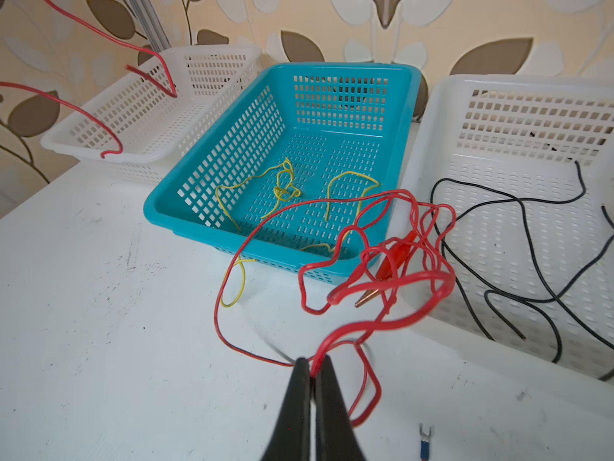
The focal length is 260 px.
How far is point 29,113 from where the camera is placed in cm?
53.3

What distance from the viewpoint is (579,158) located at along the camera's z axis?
33.5cm

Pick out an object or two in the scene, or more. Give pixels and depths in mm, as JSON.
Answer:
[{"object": "blue fork terminal", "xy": [424, 445], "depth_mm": 220}]

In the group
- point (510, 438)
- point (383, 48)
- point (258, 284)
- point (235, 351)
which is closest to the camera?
point (510, 438)

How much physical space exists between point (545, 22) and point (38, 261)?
0.803 m

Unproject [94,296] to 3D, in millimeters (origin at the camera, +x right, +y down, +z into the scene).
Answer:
(-287, 83, 358)

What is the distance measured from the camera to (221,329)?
0.304m

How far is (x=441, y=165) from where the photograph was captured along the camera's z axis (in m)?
0.378

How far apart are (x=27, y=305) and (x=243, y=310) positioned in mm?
316

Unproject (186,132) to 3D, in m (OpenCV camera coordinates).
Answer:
(-0.171, -0.130, 0.367)

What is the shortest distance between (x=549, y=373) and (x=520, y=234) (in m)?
0.207

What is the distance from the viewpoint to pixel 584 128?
1.044 feet

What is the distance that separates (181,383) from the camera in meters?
0.278

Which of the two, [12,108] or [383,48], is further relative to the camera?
[12,108]

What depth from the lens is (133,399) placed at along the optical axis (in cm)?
27.7

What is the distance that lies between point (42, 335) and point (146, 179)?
0.233m

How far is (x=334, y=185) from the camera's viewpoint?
40.7cm

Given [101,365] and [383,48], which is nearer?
[101,365]
